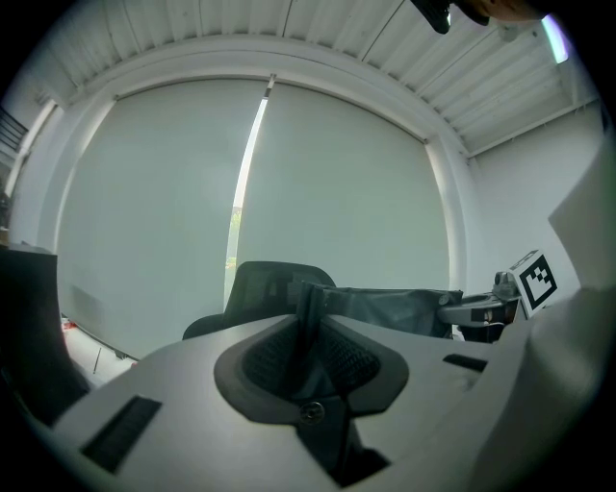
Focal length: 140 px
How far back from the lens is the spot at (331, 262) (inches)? 24.7 inches
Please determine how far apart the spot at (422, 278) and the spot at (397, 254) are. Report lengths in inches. 11.2 inches
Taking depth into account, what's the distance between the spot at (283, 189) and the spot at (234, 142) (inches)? 13.0 inches
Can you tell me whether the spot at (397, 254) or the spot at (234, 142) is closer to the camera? the spot at (234, 142)
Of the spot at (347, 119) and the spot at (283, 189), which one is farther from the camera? the spot at (347, 119)
